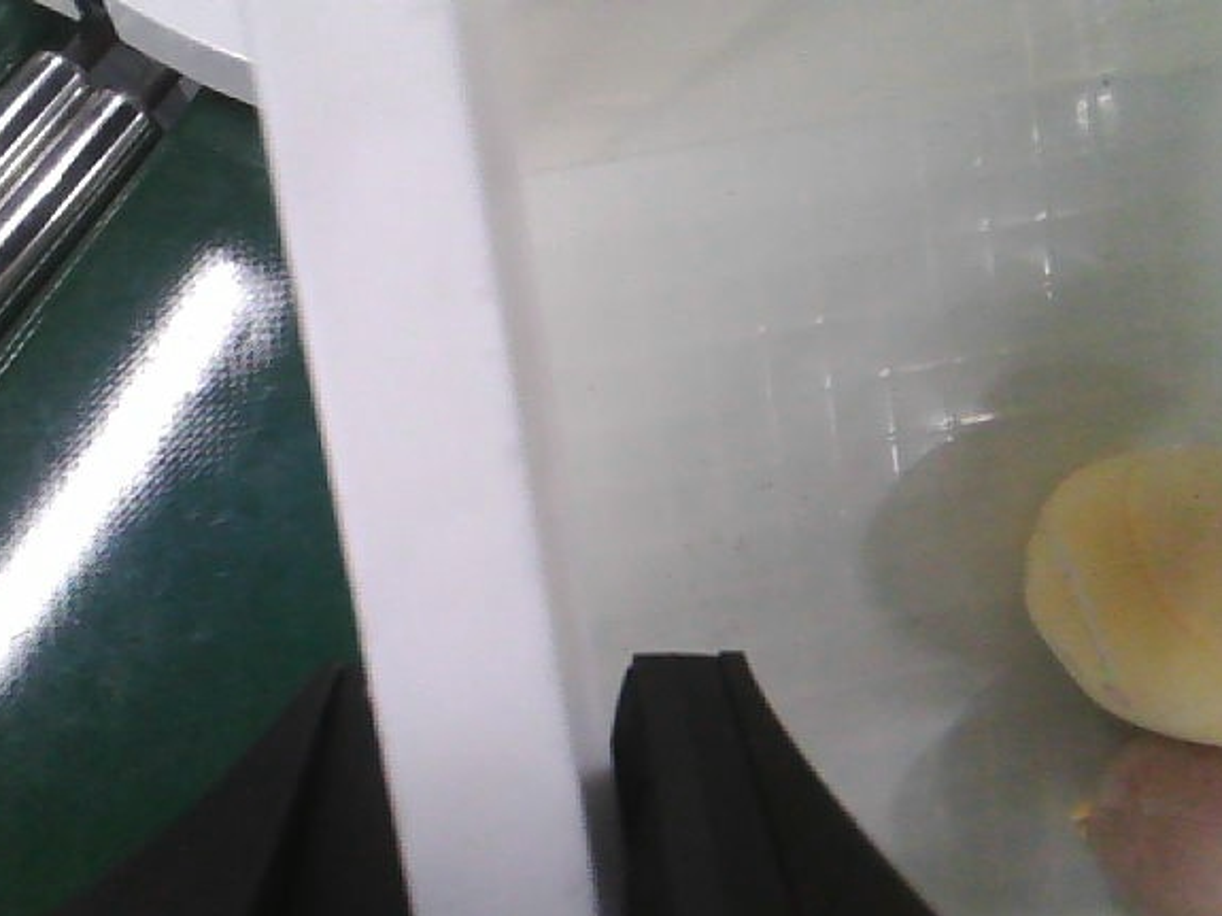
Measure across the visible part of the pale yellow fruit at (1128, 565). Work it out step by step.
Real size ≈ 7.0 cm
Endpoints: (1128, 455), (1128, 719)
Size in pixels = 719 - 455 = 264 px
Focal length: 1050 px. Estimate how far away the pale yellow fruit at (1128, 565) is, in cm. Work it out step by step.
Distance from the camera = focal length · real size / size in pixels = 1050 · 7.0 / 264 = 27.8 cm
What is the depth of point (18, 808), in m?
0.391
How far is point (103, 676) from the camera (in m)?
0.402
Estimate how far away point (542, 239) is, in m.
0.314
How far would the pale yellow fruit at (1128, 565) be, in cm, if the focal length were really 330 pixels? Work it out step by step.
Distance from the camera = focal length · real size / size in pixels = 330 · 7.0 / 264 = 8.8 cm
